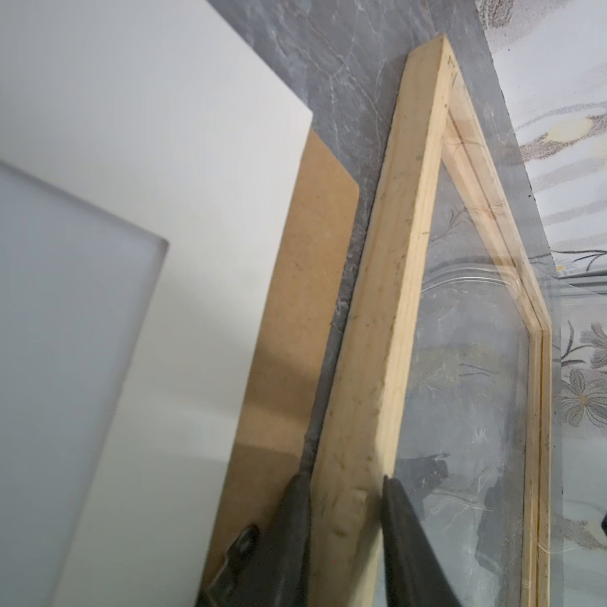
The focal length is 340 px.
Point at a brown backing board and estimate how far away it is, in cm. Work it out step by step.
Location: (300, 306)
Edges: (250, 523), (334, 158)
Size in the image = sqrt((334 - 250)^2 + (523 - 158)^2) = 375 px
Real size: about 10.5 cm
Depth = focal length * real size / size in the image = 340 * 10.5 / 375 = 9.5 cm
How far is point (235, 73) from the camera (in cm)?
8.6
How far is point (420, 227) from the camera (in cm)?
12.5
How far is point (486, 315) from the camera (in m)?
0.258
